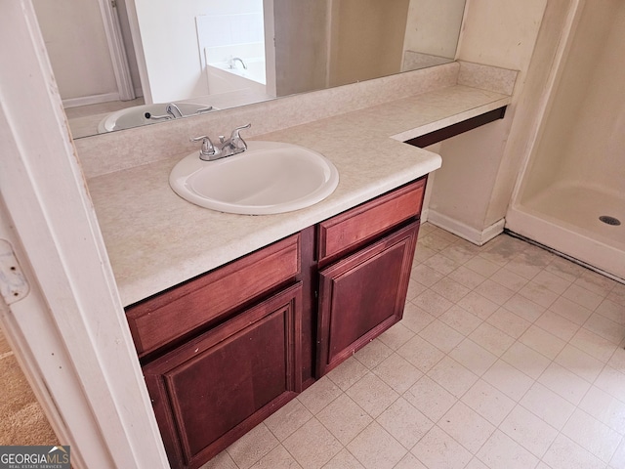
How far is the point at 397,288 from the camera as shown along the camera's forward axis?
151cm

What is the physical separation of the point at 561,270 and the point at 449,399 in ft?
3.69

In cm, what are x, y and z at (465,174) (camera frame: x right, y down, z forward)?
(85, -33, 229)

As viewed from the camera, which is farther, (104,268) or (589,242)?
(589,242)

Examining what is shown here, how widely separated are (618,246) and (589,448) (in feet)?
3.75

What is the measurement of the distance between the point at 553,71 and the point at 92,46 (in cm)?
202

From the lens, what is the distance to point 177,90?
1257mm

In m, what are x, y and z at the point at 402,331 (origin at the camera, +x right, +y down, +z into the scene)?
(0.39, 0.42, 1.78)

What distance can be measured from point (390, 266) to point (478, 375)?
612 millimetres

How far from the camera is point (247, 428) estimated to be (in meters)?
1.22

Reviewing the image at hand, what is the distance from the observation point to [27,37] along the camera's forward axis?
395 millimetres

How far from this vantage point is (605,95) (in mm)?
2348

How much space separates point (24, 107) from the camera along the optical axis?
0.41 metres

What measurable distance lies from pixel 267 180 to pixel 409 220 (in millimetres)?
493

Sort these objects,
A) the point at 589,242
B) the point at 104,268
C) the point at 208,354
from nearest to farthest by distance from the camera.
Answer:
1. the point at 104,268
2. the point at 208,354
3. the point at 589,242

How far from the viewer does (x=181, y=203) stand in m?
1.03

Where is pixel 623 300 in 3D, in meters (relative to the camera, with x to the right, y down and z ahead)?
(1.48, 0.31, 1.97)

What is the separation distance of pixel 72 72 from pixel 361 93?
1.06 meters

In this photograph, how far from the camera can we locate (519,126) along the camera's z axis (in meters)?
2.07

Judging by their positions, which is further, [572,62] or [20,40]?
[572,62]

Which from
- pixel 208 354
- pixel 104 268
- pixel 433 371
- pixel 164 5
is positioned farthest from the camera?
pixel 433 371

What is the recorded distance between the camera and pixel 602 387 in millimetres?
1552

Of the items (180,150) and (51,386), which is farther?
(180,150)
